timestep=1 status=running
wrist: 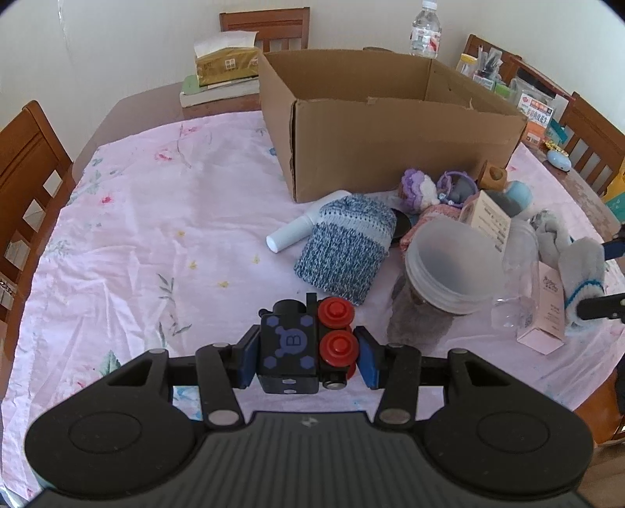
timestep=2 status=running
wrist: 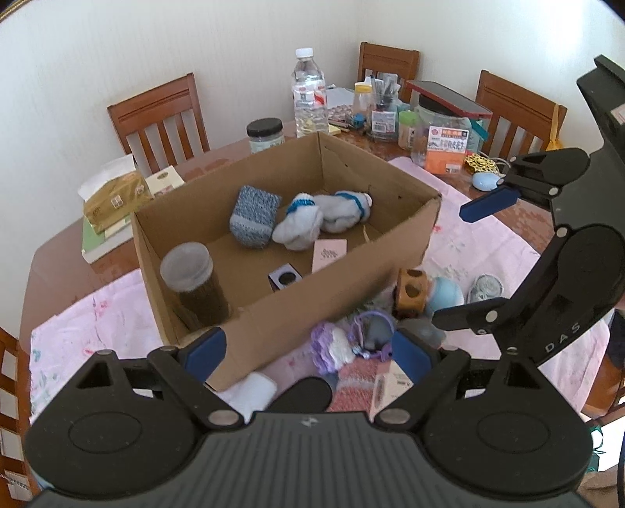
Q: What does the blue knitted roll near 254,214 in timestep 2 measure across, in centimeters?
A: The blue knitted roll near 254,214 in timestep 2: about 6 centimeters.
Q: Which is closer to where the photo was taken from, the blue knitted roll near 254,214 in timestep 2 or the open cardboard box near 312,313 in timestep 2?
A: The open cardboard box is the nearer one.
